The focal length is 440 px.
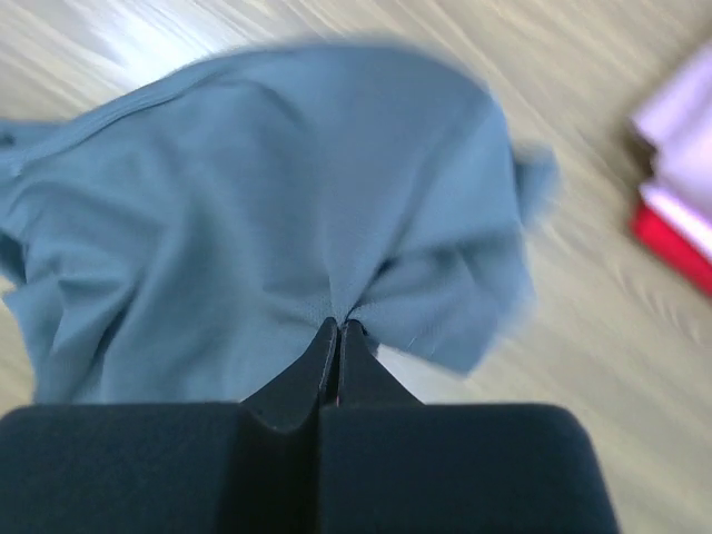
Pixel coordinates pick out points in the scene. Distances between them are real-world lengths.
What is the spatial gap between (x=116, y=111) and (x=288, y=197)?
0.12m

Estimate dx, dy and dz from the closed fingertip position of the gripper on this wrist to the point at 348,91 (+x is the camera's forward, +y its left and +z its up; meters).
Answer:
(0.099, 0.000, 0.121)

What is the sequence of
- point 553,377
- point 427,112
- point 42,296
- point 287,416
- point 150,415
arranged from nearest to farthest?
1. point 150,415
2. point 287,416
3. point 427,112
4. point 42,296
5. point 553,377

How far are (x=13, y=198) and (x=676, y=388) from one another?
0.45 metres

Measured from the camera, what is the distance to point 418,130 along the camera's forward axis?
235mm

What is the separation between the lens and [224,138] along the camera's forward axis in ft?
0.84

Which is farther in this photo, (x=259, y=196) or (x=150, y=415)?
(x=259, y=196)

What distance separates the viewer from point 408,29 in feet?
0.89

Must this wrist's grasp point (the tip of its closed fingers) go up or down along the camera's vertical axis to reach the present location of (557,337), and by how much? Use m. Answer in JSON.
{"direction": "down", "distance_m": 0.027}

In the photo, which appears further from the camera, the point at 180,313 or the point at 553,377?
the point at 553,377

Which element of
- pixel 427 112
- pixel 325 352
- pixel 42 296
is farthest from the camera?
pixel 42 296

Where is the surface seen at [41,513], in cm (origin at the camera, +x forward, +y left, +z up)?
(2.9, 2.2, -1.7)

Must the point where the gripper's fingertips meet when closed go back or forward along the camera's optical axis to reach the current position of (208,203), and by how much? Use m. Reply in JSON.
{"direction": "forward", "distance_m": 0.110}

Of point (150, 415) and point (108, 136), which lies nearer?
point (150, 415)

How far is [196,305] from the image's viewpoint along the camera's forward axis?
266 mm

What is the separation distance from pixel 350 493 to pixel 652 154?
333 millimetres

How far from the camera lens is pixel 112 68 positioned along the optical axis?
0.873 feet

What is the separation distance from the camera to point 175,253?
25.9 centimetres

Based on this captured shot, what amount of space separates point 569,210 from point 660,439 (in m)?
0.18

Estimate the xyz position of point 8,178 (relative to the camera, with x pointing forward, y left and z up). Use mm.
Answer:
(259, 211, 55)

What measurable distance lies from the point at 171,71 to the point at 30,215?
121 millimetres

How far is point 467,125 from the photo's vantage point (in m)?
0.23

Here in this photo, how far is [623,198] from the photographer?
0.29m

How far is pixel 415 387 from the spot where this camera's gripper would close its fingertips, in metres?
0.17

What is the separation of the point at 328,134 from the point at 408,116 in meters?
0.05

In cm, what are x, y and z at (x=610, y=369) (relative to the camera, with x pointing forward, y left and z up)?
(29.9, -17.4, -7.0)

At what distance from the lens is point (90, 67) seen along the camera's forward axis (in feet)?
0.87
